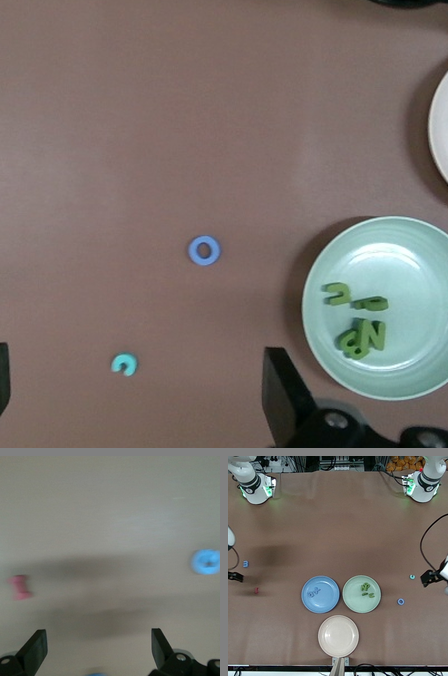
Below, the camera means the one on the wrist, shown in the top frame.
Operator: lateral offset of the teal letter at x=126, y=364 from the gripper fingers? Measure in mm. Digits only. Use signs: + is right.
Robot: -32
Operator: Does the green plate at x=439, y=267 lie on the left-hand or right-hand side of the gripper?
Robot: right
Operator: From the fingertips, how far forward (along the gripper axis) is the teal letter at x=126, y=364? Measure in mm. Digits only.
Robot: 306
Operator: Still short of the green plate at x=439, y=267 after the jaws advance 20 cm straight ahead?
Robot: yes
